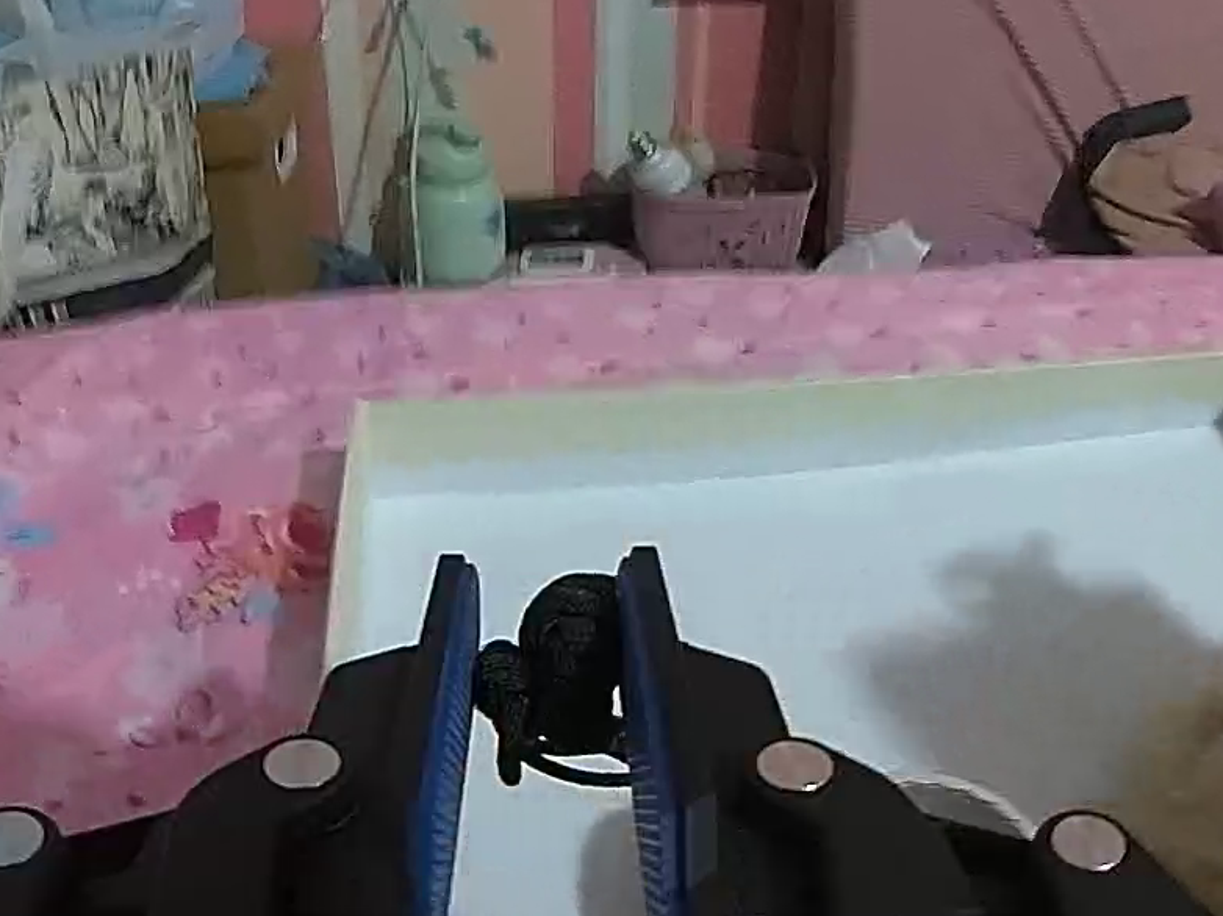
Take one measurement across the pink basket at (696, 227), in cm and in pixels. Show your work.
Real size: about 18.9 cm
Opposite edges: (634, 210), (807, 210)
Apparent size = 807 - 634 = 173 px
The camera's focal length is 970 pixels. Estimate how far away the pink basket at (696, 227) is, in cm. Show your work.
Distance = focal length * real size / apparent size = 970 * 18.9 / 173 = 106.0 cm
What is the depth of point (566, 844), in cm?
18.9
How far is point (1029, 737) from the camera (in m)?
0.205
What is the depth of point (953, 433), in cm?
29.1
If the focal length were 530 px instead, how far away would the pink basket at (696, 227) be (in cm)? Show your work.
Distance = focal length * real size / apparent size = 530 * 18.9 / 173 = 57.9 cm
